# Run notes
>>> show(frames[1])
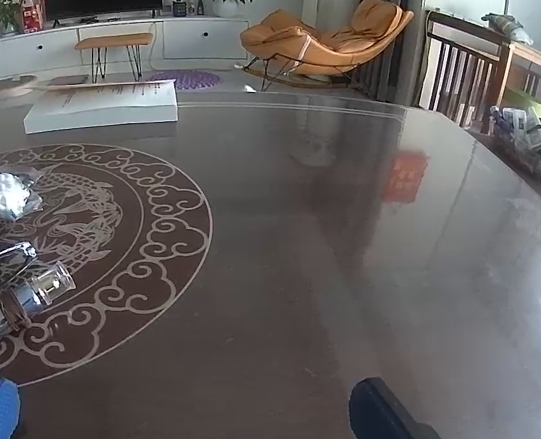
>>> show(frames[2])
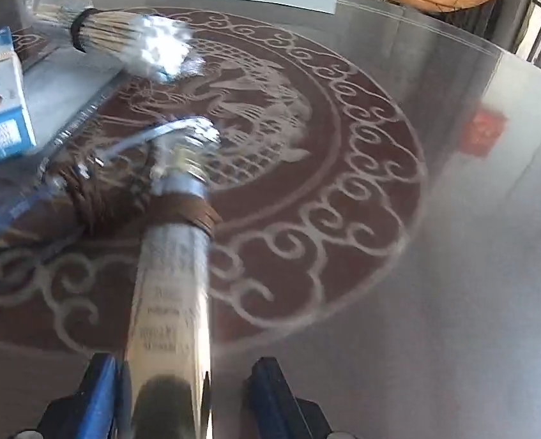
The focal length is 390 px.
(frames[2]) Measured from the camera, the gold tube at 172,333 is 0.11 meters away.
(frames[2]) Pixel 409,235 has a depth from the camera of 0.19 meters.
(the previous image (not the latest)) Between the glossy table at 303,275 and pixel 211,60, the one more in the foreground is the glossy table at 303,275.
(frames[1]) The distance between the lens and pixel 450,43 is 1.97 meters.
